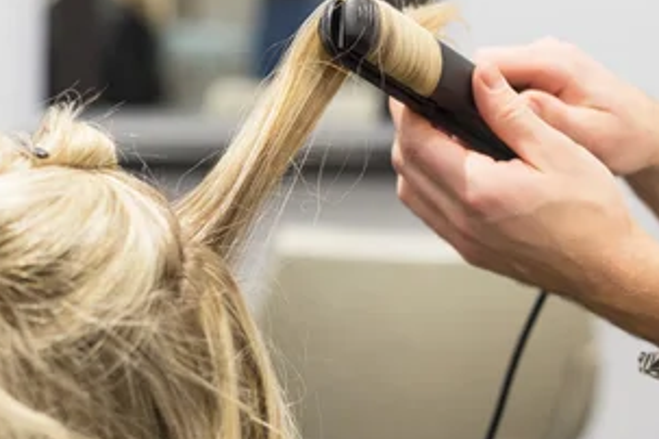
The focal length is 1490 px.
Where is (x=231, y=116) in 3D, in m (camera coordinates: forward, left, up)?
(3.06, 0.20, 0.21)

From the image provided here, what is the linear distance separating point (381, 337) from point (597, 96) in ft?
4.12

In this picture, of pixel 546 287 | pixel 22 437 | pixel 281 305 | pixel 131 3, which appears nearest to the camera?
pixel 22 437

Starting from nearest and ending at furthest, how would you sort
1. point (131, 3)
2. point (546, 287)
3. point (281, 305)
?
point (546, 287) < point (281, 305) < point (131, 3)

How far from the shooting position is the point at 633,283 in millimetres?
1034

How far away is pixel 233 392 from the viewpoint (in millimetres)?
938

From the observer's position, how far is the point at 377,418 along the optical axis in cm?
248

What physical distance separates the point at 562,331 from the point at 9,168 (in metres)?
1.76

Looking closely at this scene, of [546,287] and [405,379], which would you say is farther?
[405,379]

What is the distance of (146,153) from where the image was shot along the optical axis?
291cm

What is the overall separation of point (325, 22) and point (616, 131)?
39 cm

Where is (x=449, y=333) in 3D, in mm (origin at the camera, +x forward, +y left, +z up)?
(2455, -196, -188)

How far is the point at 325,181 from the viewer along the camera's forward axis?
2.95m

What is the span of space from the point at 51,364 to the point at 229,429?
13 centimetres

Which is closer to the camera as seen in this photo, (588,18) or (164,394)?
(164,394)

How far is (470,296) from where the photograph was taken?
8.04 ft

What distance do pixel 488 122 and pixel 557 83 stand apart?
0.21 metres

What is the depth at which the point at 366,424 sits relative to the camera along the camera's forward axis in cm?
249

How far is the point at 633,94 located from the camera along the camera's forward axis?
1.26 metres

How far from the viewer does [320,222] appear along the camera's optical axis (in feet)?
10.1

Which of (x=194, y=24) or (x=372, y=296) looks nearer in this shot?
(x=372, y=296)

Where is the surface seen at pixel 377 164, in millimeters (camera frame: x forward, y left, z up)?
(3086, -98, 113)

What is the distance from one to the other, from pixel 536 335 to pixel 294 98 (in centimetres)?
166
